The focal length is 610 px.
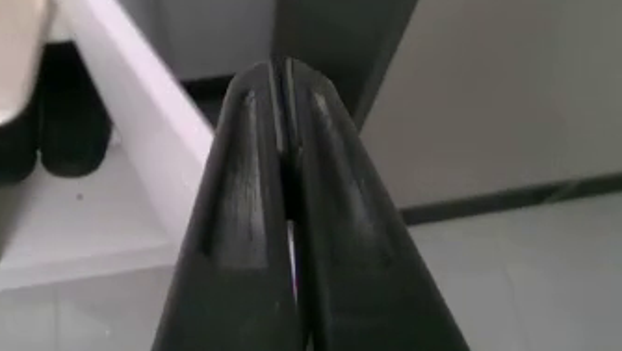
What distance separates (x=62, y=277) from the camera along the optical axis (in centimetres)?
99.9

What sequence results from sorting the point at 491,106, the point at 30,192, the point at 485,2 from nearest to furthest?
1. the point at 485,2
2. the point at 491,106
3. the point at 30,192

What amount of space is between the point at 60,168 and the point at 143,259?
0.393 m

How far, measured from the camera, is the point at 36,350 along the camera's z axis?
0.983m

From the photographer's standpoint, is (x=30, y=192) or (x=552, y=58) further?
(x=30, y=192)

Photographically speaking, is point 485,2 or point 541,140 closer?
point 485,2

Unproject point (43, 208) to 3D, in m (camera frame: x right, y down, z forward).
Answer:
(-0.405, 0.051, 0.880)

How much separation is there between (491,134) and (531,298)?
0.534 metres

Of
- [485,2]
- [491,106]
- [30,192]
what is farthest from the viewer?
[30,192]

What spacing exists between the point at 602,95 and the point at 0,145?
0.640 metres

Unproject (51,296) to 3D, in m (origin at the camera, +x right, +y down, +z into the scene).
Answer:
(-0.444, 0.205, 1.007)

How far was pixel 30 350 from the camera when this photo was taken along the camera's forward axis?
0.982 metres

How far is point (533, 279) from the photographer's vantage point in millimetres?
1117

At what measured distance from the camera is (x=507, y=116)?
630 millimetres

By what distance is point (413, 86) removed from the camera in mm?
491

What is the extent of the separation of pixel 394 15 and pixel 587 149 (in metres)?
0.539

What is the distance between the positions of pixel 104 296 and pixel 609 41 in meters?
0.838

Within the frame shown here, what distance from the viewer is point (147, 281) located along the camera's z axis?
3.387 feet

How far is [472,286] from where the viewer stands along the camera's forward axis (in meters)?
1.099

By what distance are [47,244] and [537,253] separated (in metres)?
0.824

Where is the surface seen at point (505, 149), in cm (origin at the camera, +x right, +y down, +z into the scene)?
(22.4, -3.3, 74.1)

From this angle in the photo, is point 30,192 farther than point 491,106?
Yes

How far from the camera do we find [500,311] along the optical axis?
3.586ft
